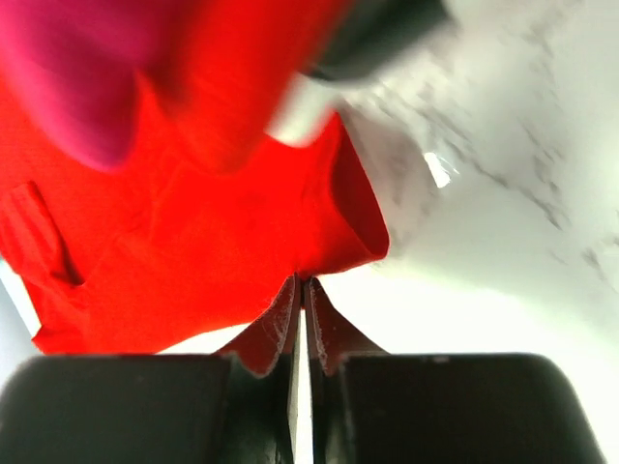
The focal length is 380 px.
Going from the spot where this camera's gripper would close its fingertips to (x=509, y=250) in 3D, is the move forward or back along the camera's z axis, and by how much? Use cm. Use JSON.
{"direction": "back", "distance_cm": 2.3}

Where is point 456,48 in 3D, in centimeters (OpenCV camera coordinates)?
(4.6, -5.7, 11.5)

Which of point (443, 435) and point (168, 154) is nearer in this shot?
point (443, 435)

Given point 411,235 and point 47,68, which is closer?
point 47,68

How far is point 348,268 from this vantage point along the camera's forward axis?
15.4 centimetres

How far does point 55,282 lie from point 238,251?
32.1 centimetres

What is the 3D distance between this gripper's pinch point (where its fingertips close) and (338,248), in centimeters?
2.1

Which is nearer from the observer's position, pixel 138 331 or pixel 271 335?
pixel 271 335

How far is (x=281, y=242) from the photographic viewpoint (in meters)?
0.174

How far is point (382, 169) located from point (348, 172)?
1.3 centimetres

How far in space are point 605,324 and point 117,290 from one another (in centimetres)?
33.0

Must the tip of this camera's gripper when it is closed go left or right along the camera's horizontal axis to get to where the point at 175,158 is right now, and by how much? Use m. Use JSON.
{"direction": "left", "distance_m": 0.065}

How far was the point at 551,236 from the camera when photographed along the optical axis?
11.7cm

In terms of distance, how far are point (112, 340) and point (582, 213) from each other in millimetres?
395

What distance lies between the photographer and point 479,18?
109 mm

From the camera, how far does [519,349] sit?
5.34 inches

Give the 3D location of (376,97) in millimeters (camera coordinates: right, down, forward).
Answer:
(25, -49, 136)

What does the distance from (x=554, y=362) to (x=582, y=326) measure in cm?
1.8

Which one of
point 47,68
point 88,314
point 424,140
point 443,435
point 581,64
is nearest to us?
point 443,435

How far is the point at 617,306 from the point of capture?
112 mm

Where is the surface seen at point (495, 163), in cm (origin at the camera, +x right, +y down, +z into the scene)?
(6.0, -2.2, 12.0)

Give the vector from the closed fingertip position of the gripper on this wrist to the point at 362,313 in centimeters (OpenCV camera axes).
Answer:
(2.7, 1.7, 2.7)

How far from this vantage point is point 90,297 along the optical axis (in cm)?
37.0

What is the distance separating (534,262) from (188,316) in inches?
8.62

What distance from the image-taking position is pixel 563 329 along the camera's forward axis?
12.4 cm

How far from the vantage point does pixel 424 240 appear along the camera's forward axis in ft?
0.473

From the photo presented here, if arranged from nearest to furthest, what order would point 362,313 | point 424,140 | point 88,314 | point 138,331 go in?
1. point 424,140
2. point 362,313
3. point 138,331
4. point 88,314
